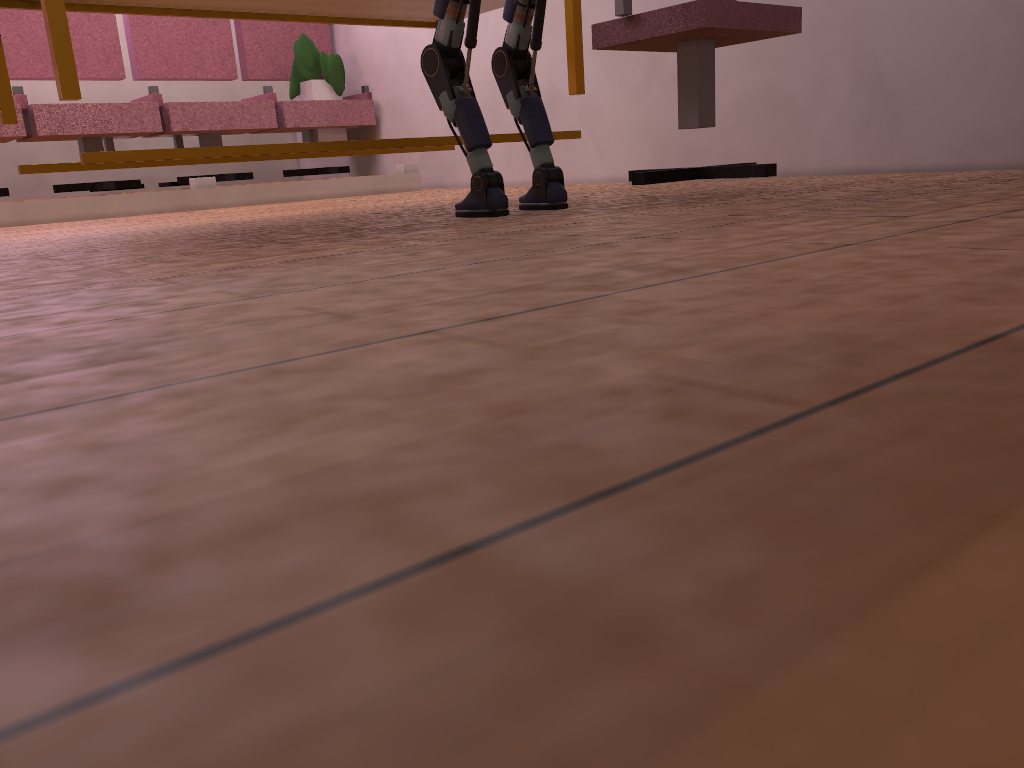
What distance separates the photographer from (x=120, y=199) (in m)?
4.662

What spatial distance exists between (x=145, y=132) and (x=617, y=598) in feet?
19.261

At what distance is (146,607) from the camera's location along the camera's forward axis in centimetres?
32.7

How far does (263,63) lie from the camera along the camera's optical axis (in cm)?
635.6

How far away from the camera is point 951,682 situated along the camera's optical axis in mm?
249

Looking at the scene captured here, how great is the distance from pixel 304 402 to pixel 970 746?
0.472m

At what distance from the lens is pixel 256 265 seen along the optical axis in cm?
158.3

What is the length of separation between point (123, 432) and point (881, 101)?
11.892ft

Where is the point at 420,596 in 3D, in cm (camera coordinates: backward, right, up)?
(-32.1, -3.4, -7.9)

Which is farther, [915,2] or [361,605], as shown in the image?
[915,2]

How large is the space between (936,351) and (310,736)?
54.2cm

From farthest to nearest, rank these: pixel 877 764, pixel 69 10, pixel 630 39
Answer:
pixel 69 10
pixel 630 39
pixel 877 764

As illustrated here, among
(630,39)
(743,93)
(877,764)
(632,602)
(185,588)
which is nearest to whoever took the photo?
(877,764)

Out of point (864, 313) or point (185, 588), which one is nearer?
point (185, 588)

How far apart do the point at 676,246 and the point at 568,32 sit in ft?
6.937

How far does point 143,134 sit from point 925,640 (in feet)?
20.222

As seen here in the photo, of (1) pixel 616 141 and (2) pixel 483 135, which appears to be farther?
(1) pixel 616 141

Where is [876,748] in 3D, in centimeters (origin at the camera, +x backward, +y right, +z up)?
(-22.5, 9.5, -9.5)

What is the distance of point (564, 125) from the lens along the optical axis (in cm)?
494.4

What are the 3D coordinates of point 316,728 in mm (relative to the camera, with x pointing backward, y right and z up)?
(-248, -56, -99)

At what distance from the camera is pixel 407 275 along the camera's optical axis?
4.206 ft

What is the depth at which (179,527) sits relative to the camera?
0.400 meters

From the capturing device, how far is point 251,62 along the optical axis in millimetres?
6299
